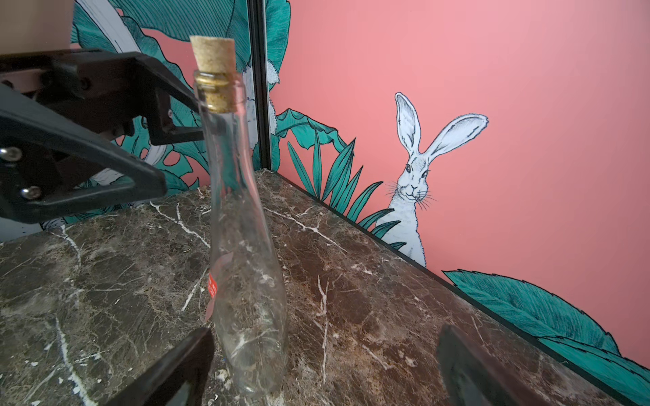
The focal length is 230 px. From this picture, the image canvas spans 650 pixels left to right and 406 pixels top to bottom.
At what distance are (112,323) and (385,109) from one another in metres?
0.575

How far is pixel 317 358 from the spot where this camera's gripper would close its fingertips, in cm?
26.7

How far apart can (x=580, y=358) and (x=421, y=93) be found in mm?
471

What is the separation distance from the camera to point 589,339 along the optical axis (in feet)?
1.121

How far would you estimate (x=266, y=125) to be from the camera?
0.776 meters

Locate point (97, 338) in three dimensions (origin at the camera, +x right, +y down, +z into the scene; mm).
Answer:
(-314, 169, 317)

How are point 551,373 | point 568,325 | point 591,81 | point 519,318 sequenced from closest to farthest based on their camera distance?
point 591,81 < point 551,373 < point 568,325 < point 519,318

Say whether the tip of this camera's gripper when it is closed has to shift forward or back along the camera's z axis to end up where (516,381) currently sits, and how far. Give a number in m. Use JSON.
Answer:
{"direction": "back", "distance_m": 0.030}

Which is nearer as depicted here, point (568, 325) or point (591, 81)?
point (591, 81)

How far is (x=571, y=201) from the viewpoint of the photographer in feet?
1.029

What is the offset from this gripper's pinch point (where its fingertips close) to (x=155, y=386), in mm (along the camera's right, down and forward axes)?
(-48, -3, -30)

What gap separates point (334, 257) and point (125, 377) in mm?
349

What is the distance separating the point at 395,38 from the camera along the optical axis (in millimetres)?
412

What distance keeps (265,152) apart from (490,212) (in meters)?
0.682

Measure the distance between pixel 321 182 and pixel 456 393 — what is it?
0.610 meters

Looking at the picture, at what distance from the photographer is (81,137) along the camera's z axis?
0.111 metres

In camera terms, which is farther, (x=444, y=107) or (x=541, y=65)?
(x=444, y=107)

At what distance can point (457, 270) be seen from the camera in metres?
0.457

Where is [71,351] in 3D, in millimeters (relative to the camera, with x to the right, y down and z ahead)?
(-334, 178, 302)

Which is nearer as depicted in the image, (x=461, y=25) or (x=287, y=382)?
(x=287, y=382)

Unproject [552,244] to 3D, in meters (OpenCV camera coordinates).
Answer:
(0.347, 0.050, 0.341)

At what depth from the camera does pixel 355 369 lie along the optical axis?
311 millimetres

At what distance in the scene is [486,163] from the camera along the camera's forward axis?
1.217 ft

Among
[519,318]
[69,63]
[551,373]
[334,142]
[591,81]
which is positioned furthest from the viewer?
[334,142]

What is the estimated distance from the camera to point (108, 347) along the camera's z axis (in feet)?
1.012

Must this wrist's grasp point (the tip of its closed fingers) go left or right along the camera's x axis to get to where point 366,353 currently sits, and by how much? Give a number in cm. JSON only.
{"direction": "right", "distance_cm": 6.4}

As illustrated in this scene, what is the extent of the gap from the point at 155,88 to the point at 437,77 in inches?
15.85
